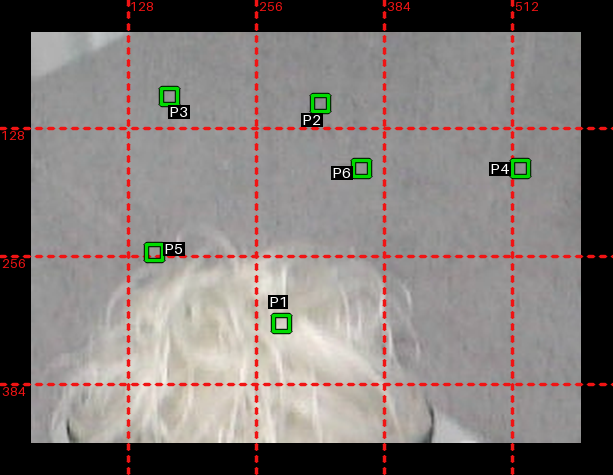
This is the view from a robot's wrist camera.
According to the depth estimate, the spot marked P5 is 58.6 cm from the camera.
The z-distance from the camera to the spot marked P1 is 38.6 cm.
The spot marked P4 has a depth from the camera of 63.1 cm.
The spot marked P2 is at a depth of 69.5 cm.
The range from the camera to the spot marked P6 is 63.8 cm.
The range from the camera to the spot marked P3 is 71.1 cm.
